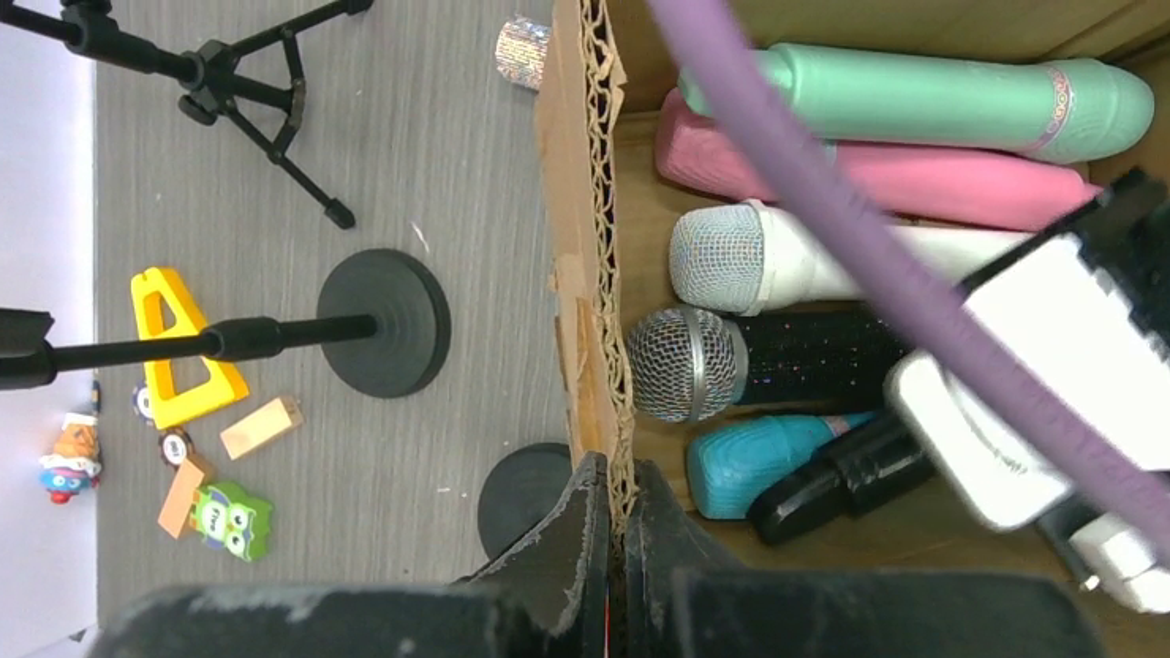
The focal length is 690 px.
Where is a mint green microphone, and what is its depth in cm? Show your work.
Location: (1061, 111)
Endpoints: (951, 145), (956, 60)
Size in the image = √((956 - 951)² + (145 - 60)²) = 85 px
Real size ≈ 3.3 cm
Depth = focal length · real size / size in the image = 690 · 3.3 / 85 = 26.8 cm
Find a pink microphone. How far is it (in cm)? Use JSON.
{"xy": [982, 189], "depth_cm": 30.1}
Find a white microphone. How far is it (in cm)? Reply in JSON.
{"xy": [750, 264], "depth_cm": 27.5}
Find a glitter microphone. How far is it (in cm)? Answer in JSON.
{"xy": [712, 363], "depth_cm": 27.4}
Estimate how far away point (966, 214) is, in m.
0.306
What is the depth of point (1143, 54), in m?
0.305
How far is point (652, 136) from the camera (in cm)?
29.8
